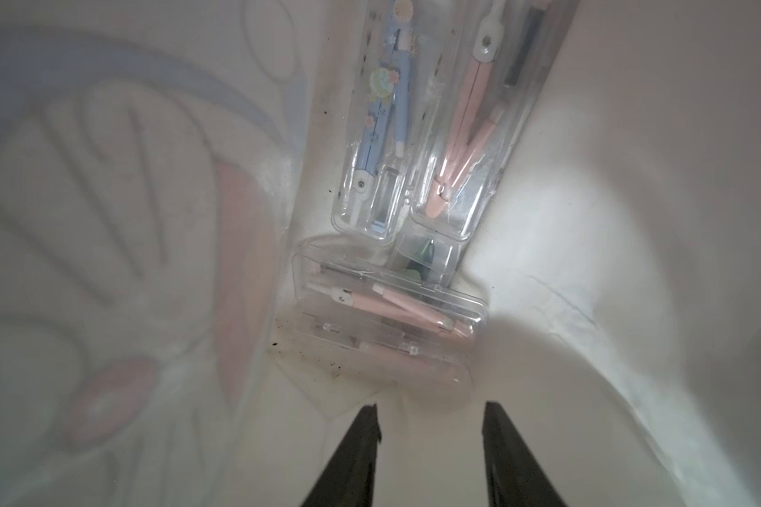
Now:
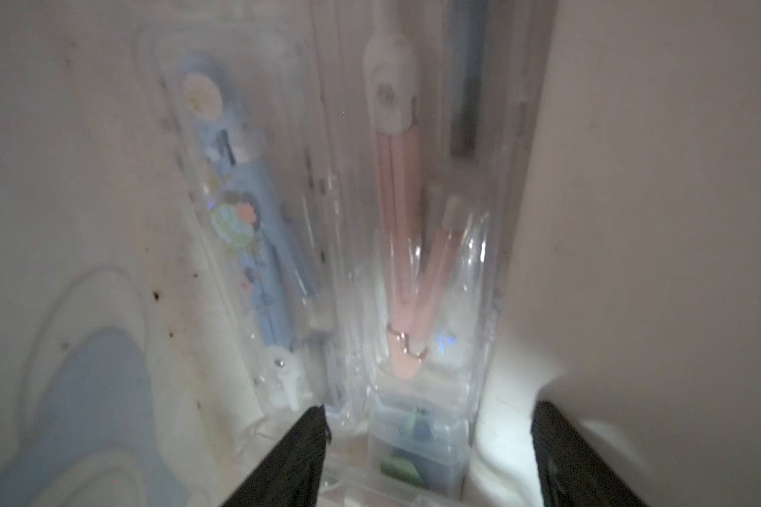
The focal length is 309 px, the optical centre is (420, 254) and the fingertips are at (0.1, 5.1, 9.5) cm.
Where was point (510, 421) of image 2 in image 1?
[487, 251]
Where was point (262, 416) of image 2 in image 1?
[323, 230]
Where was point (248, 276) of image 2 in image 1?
[373, 117]
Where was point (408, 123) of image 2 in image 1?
[491, 59]
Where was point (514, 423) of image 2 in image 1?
[489, 252]
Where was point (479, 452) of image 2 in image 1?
[461, 271]
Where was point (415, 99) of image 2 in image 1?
[498, 48]
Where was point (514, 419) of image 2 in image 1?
[490, 250]
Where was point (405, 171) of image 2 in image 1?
[480, 83]
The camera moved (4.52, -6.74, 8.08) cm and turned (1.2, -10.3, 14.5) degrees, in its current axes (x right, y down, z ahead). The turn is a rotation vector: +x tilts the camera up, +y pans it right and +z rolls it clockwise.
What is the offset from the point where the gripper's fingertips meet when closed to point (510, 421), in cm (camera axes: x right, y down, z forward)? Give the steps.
In image 1: (487, 251)
Lens distortion: small
With the camera's turn undone = (487, 251) rotated by (-1.2, 10.3, -14.5) degrees = (545, 233)
Shift in y = 233 - 421 = -188 px
Pixels from centre = 233 - 254 = -21 px
Depth = (focal length * move down - pixels from centre * move ahead) / shift = (309 * (-6.74) - (-21) * 8.08) / (-188) = (-2082.66 - (-169.68)) / (-188) = -1912.98 / (-188) = 10.2 cm
Right of the camera ≈ 3.0 cm
Down from the camera ≈ 5.2 cm
From the fingertips = (right, down, depth) - fingertips = (3.0, 5.2, 10.2) - (0.1, 5.1, 9.5) = (2.9, 0.1, 0.7) cm
Between the fingers? maybe
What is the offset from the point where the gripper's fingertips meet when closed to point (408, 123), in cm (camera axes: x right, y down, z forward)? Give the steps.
In image 1: (491, 59)
Lens distortion: small
With the camera's turn undone = (491, 59) rotated by (-1.2, 10.3, -14.5) degrees = (497, 41)
Shift in x = 497 - 408 = 89 px
Pixels from centre = 497 - 420 = 77 px
Depth = (focal length * move right - pixels from centre * move ahead) / shift = (309 * 4.52 - 77 * 8.08) / 89 = (1396.68 - 622.16) / 89 = 774.52 / 89 = 8.7 cm
Right of the camera ≈ -0.3 cm
Down from the camera ≈ -3.5 cm
From the fingertips = (right, down, depth) - fingertips = (-0.3, -3.5, 8.7) - (0.1, 5.1, 9.5) = (-0.4, -8.6, -0.8) cm
Between the fingers? no
